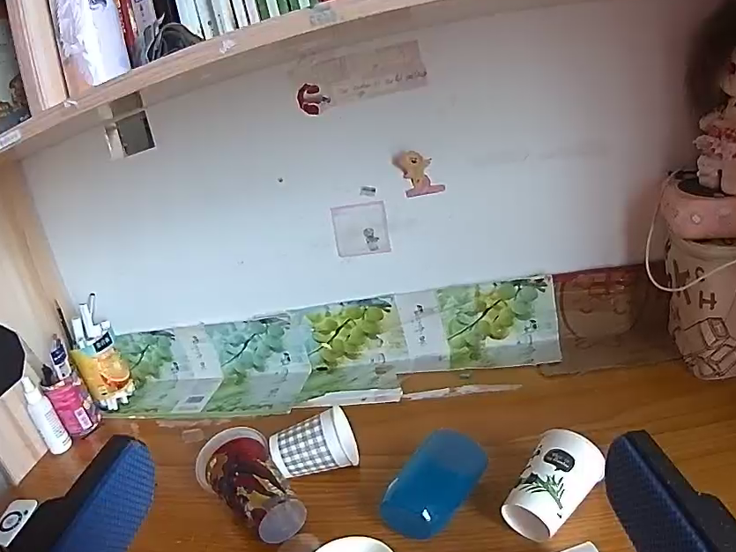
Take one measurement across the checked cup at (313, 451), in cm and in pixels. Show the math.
Physical span: about 6.2 cm
Endpoints: (307, 418), (318, 473)
Span in the image = sqrt((318 - 307)^2 + (473 - 418)^2) = 56 px
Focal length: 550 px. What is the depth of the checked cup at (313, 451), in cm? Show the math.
Distance from the camera = focal length * physical span / span in the image = 550 * 6.2 / 56 = 60.9 cm
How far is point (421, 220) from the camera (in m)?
0.697
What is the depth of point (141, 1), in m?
0.467
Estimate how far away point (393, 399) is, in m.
0.698
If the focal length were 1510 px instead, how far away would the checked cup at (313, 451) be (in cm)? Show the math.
Distance from the camera = focal length * physical span / span in the image = 1510 * 6.2 / 56 = 167.2 cm
